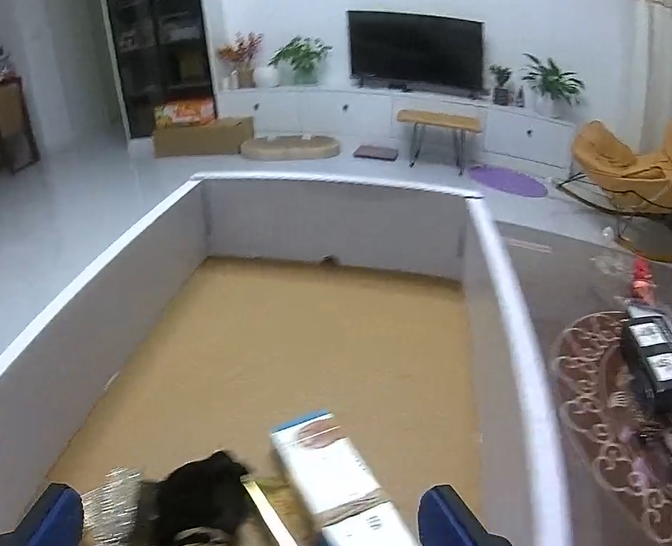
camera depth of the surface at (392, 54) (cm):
283
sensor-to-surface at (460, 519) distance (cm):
9
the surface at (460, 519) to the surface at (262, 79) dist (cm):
335
